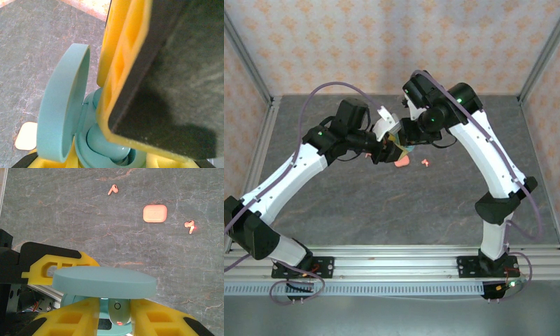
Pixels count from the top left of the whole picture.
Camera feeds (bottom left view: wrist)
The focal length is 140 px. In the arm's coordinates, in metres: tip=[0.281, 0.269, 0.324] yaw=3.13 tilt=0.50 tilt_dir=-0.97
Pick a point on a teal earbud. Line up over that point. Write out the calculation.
Teal earbud: at (119, 311)
Spot straight below the gripper: (114, 302)
Gap right in the picture ≈ 0.004 m
Gap up in the picture ≈ -0.005 m
Picture right, in the arm's axes = (cos(yaw), sin(yaw)) = (cos(3.13), sin(3.13)) = (-1.000, 0.012)
Picture up, in the arm's axes = (-sin(yaw), cos(yaw)) = (-0.012, -1.000)
Move = gap right × picture right + gap up × picture up = 0.004 × (-1.000, 0.012) + (-0.005) × (-0.012, -1.000) = (-0.004, 0.005) m
Target = tip + move = (0.281, 0.269) + (-0.004, 0.005) = (0.277, 0.274) m
Distance to move = √((-0.004)² + 0.005²) = 0.006 m
Lined up already (within 0.02 m)? 0.006 < 0.02, so yes
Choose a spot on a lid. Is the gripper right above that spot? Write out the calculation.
Lid: at (104, 282)
Spot straight below the gripper: (114, 302)
Gap right in the picture ≈ 0.004 m
Gap up in the picture ≈ 0.022 m
Picture right, in the arm's axes = (cos(yaw), sin(yaw)) = (cos(3.13), sin(3.13)) = (-1.000, 0.012)
Picture up, in the arm's axes = (-sin(yaw), cos(yaw)) = (-0.012, -1.000)
Move = gap right × picture right + gap up × picture up = 0.004 × (-1.000, 0.012) + 0.022 × (-0.012, -1.000) = (-0.004, -0.022) m
Target = tip + move = (0.281, 0.269) + (-0.004, -0.022) = (0.277, 0.247) m
Distance to move = √((-0.004)² + (-0.022)²) = 0.022 m
Lined up (within 0.02 m)? 0.022 ≥ 0.02, so no
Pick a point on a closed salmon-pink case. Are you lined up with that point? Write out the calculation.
Closed salmon-pink case: at (155, 214)
Spot straight below the gripper: (114, 302)
Gap right in the picture ≈ 0.023 m
Gap up in the picture ≈ 0.117 m
Picture right, in the arm's axes = (cos(yaw), sin(yaw)) = (cos(3.13), sin(3.13)) = (-1.000, 0.012)
Picture up, in the arm's axes = (-sin(yaw), cos(yaw)) = (-0.012, -1.000)
Move = gap right × picture right + gap up × picture up = 0.023 × (-1.000, 0.012) + 0.117 × (-0.012, -1.000) = (-0.024, -0.117) m
Target = tip + move = (0.281, 0.269) + (-0.024, -0.117) = (0.257, 0.152) m
Distance to move = √((-0.024)² + (-0.117)²) = 0.119 m
Lined up (within 0.02 m)? 0.119 ≥ 0.02, so no
